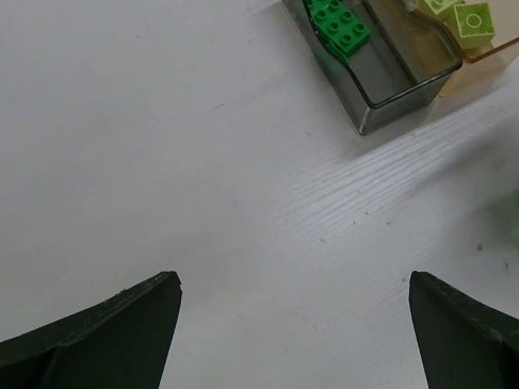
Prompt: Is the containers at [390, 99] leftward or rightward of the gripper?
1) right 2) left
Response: 1)

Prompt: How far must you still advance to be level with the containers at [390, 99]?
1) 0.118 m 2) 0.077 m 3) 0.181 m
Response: 3)

